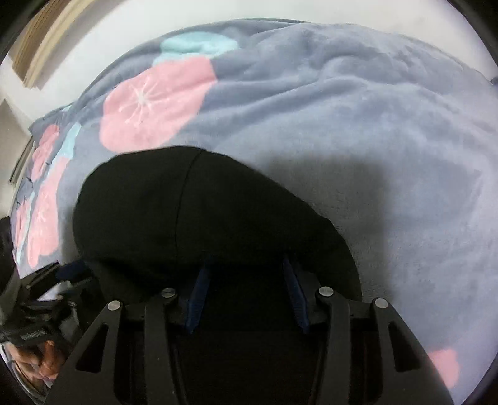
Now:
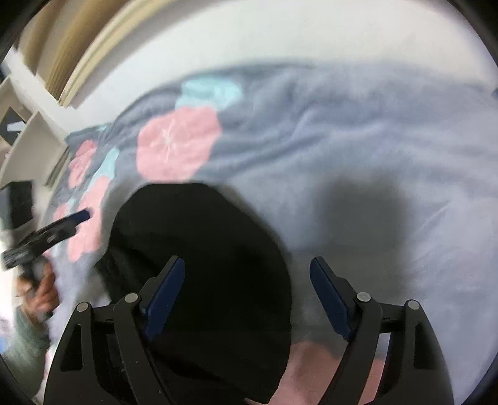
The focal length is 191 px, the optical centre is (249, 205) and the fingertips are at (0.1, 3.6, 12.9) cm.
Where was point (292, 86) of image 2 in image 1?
[309, 35]
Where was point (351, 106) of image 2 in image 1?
[381, 61]
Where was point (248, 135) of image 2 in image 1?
[258, 81]
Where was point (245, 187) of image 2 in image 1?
[264, 141]
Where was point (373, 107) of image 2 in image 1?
[402, 67]
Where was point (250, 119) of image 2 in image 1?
[258, 63]
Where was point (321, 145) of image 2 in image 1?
[362, 92]
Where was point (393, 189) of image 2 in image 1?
[444, 150]
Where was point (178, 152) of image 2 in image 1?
[154, 110]
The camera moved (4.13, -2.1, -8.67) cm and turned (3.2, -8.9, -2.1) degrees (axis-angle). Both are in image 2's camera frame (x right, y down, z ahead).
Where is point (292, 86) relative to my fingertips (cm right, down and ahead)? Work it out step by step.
Match in image 1: (309, 35)
Lens distortion: too large to triangulate
Estimated depth ≈ 24.4 cm
Right of the camera ≈ 6.6 cm
Down from the camera ≈ -18.1 cm
Offset = (right, down, depth) - fingertips = (6.6, -18.1, 24.4) - (0.1, 3.6, 12.9) = (6.5, -21.7, 11.5) cm
Between the fingers? no
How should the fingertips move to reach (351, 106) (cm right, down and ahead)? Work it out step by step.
Match in image 1: (381, 61)
Lens distortion: too large to triangulate
Estimated depth ≈ 20.0 cm
Right of the camera ≈ 13.5 cm
Down from the camera ≈ -13.2 cm
Offset = (right, down, depth) - fingertips = (13.5, -13.2, 20.0) - (0.1, 3.6, 12.9) = (13.4, -16.8, 7.1) cm
Between the fingers? no
